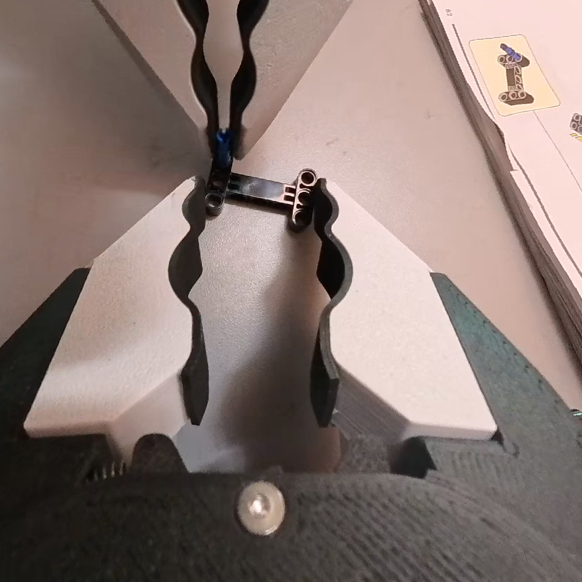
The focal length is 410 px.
| the open instruction booklet at (565, 156)-the blue pin at (223, 143) closer to camera | The blue pin |
| the spot at (387, 144) to the spot at (372, 271) depth separation | 71 mm |
| estimated 3D distance, the spot at (456, 80) to the spot at (365, 432) | 163 mm |
| the spot at (365, 432) depth estimate | 76 mm |
| the spot at (286, 387) distance to camera | 147 mm |
| depth at the spot at (456, 80) | 173 mm |
